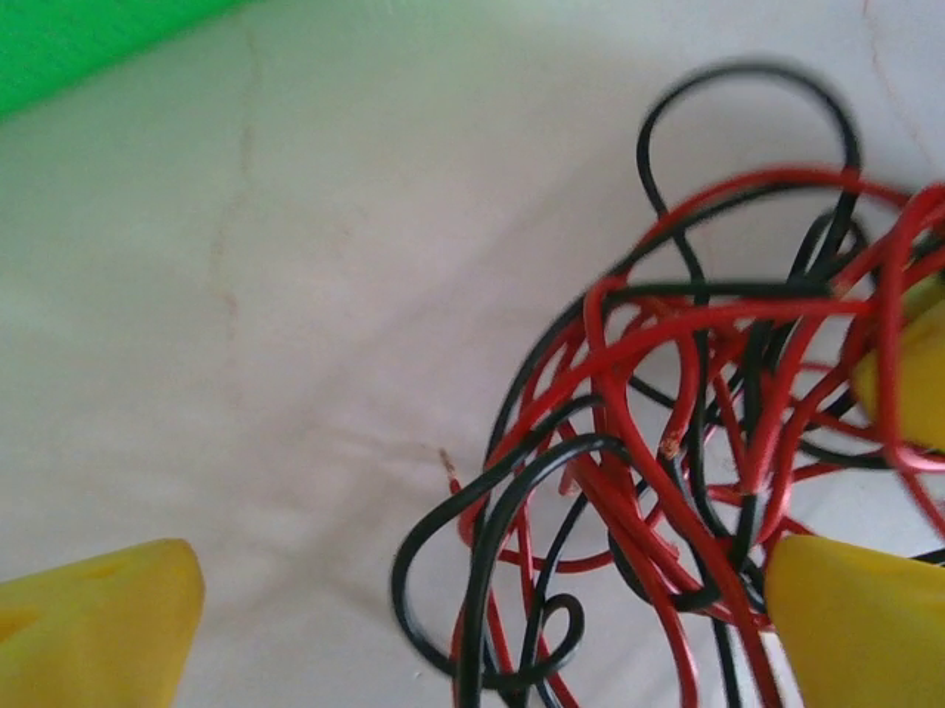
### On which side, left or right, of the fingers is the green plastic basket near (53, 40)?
left

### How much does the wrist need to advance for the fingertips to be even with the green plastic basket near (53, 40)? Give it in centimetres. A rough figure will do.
13

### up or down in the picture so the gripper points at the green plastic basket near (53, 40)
up

